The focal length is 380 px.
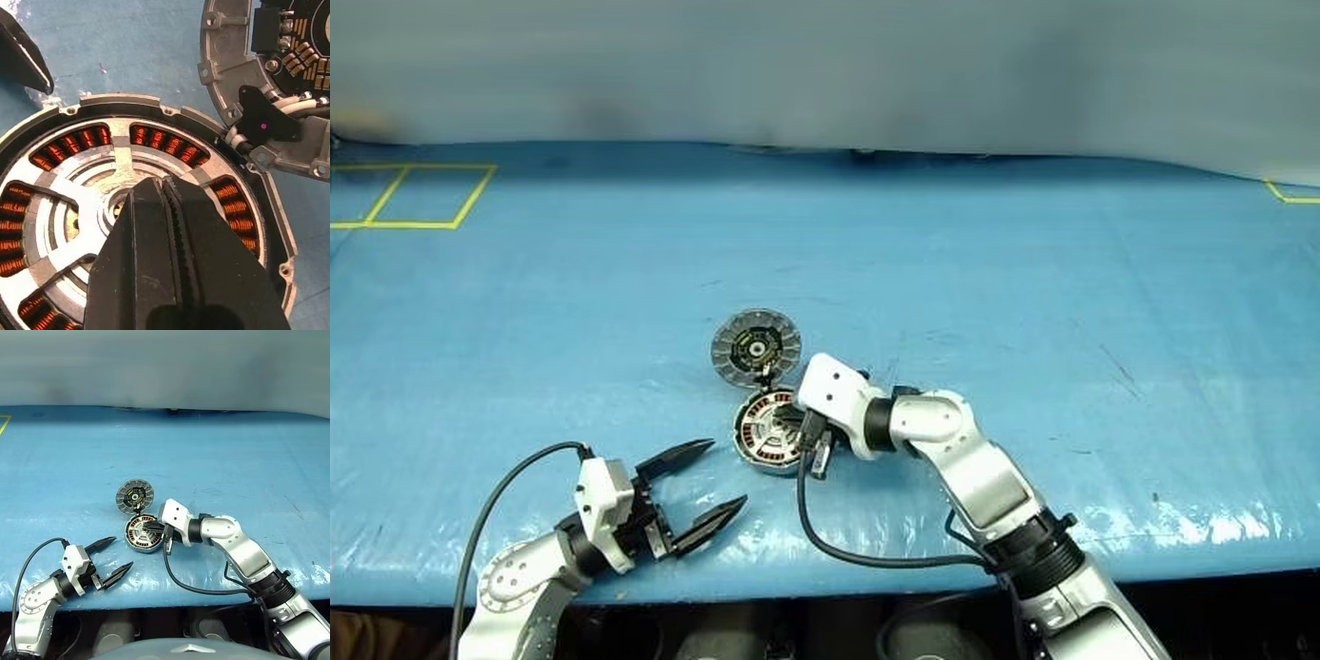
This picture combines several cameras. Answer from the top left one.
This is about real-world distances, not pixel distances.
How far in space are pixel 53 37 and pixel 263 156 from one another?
0.443 feet

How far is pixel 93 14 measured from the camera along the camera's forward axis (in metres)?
0.21

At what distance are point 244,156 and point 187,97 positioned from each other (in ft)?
0.24

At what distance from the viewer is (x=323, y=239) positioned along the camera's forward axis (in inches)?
6.21

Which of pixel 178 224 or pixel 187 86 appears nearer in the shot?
pixel 178 224

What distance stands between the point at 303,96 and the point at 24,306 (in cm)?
10.4

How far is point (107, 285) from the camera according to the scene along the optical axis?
0.06 meters

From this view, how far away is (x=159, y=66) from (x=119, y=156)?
0.09 m

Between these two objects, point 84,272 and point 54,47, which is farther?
point 54,47

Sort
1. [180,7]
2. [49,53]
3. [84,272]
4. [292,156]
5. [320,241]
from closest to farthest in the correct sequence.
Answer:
[84,272] < [292,156] < [320,241] < [49,53] < [180,7]

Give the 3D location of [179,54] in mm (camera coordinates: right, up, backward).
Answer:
(7, 60, -204)

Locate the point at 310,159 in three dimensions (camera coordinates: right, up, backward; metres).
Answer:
(0.044, 0.002, -0.122)

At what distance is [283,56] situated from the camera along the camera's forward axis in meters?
0.12

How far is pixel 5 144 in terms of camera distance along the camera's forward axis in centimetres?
11.2

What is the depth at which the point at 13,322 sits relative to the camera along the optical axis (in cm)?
9.6

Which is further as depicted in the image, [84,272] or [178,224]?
[84,272]

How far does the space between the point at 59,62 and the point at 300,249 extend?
14.1 centimetres

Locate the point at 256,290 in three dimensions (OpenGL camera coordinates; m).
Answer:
(0.015, -0.021, -0.066)

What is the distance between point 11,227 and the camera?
10.9 centimetres

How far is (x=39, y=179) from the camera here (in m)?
0.11

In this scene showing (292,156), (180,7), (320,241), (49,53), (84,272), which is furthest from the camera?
(180,7)

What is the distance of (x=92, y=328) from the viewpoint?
5.8 centimetres

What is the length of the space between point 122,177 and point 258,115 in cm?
4.9
